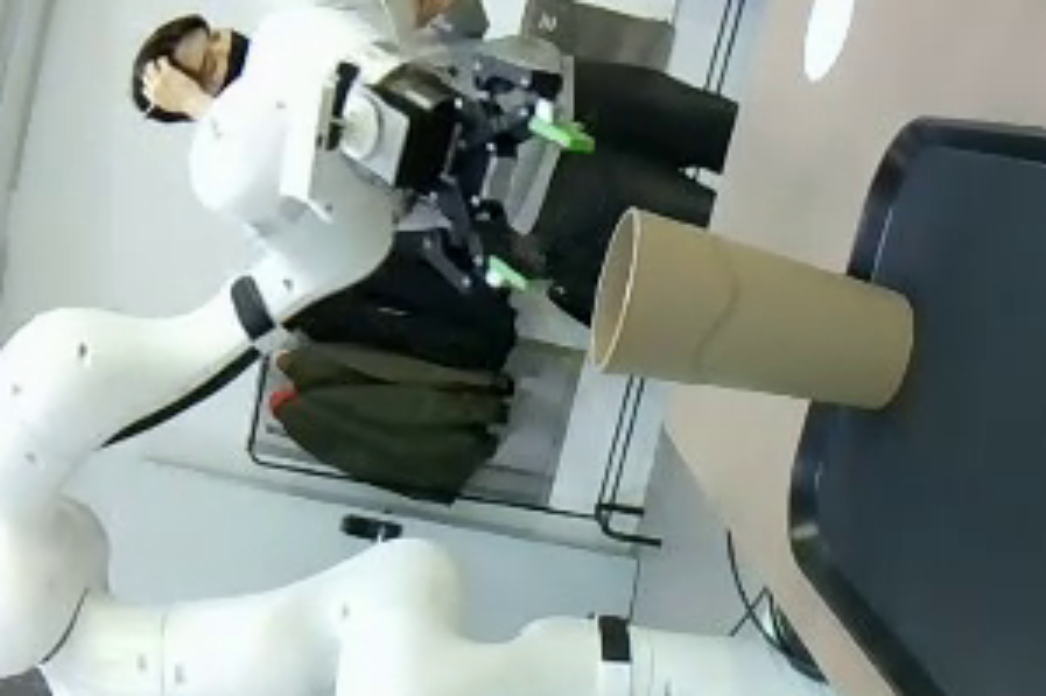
The true length of the tan cup @ 701,306, not its pixel size, is 6.6 inches.
The depth at the black tray is 22.5 inches.
From the image, the width of the tan cup @ 701,306 is estimated at 2.7 inches.
From the lens, the tan cup @ 701,306 is about 24.2 inches away.
